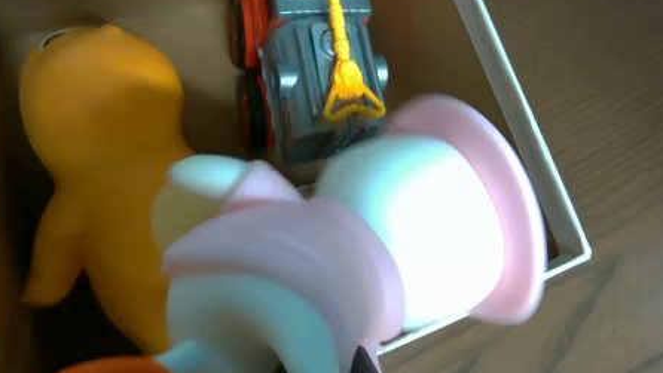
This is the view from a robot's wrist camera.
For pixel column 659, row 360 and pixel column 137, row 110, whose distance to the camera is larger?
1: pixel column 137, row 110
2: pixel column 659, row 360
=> 2
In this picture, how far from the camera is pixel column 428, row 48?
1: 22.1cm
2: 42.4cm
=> 1
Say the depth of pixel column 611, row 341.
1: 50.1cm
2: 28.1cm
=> 2
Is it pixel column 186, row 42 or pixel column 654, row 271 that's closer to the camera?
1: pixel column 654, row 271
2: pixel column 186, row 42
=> 2
